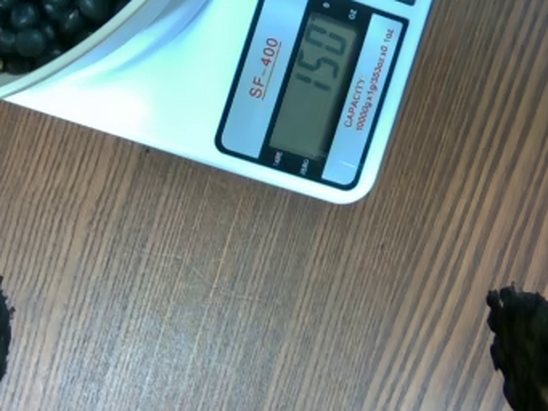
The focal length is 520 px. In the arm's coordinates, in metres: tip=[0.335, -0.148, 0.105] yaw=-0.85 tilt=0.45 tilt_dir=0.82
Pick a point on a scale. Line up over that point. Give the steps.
Scale: pixel (253, 85)
Where the gripper would land: (274, 212)
Error right in the picture ≈ -0.007 m
Error up in the picture ≈ 0.049 m
Picture right, in the arm's axes = (cos(yaw), sin(yaw)) = (cos(-0.85), sin(-0.85)) = (0.660, -0.751)
Picture up, in the arm's axes = (-sin(yaw), cos(yaw)) = (0.751, 0.660)
Move = error right × picture right + error up × picture up = -0.007 × (0.660, -0.751) + 0.049 × (0.751, 0.660) = (0.032, 0.038) m
Goal = tip + move = (0.335, -0.148) + (0.032, 0.038) = (0.367, -0.110) m
Length of the move = √(0.032² + 0.038²) = 0.050 m
Lined up already (within 0.02 m)? 0.050 ≥ 0.02, so no
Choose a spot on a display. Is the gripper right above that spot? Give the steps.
Display: pixel (320, 71)
Where the gripper would land: (274, 212)
Error right in the picture ≈ 0.017 m
Error up in the picture ≈ 0.054 m
Picture right, in the arm's axes = (cos(yaw), sin(yaw)) = (cos(-0.85), sin(-0.85)) = (0.660, -0.751)
Picture up, in the arm's axes = (-sin(yaw), cos(yaw)) = (0.751, 0.660)
Move = error right × picture right + error up × picture up = 0.017 × (0.660, -0.751) + 0.054 × (0.751, 0.660) = (0.052, 0.023) m
Goal = tip + move = (0.335, -0.148) + (0.052, 0.023) = (0.387, -0.125) m
Length of the move = √(0.052² + 0.023²) = 0.057 m
Lined up (within 0.02 m)? 0.057 ≥ 0.02, so no
